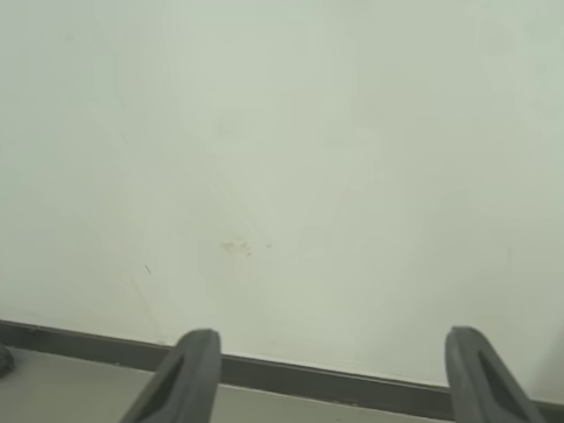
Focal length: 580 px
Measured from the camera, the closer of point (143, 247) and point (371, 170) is point (371, 170).
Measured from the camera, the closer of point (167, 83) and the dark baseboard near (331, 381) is point (167, 83).
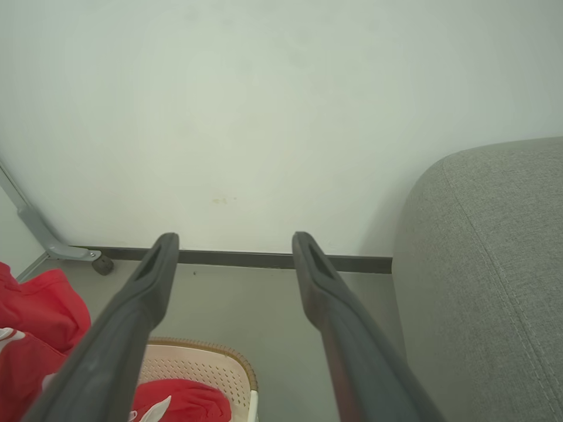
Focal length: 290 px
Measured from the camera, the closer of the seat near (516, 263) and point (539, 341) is point (539, 341).
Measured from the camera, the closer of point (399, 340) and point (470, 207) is point (470, 207).
